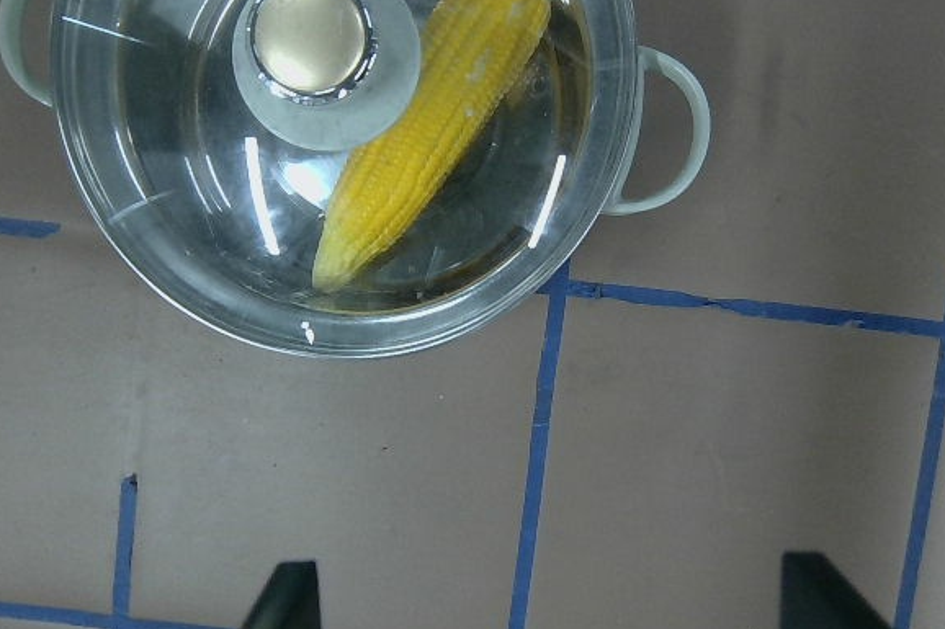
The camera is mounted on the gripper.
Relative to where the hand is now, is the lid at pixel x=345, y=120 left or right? Left
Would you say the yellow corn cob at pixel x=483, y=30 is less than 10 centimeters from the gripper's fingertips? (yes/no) No
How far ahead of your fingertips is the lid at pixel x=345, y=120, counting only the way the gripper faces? 5.1 inches
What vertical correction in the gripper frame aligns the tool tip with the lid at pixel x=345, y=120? 4.3 inches up
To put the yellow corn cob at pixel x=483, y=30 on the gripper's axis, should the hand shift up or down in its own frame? Up
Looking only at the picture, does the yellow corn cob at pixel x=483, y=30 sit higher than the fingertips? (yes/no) Yes
